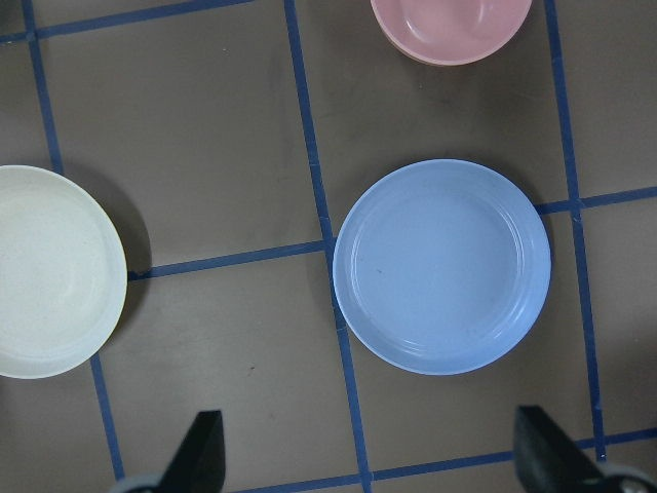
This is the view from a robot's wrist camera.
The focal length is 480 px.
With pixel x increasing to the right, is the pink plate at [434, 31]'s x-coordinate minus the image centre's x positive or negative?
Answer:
positive
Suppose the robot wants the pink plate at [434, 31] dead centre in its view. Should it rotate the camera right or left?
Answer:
right
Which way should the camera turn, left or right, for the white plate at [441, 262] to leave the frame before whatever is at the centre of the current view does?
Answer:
left
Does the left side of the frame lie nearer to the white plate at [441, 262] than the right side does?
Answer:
no
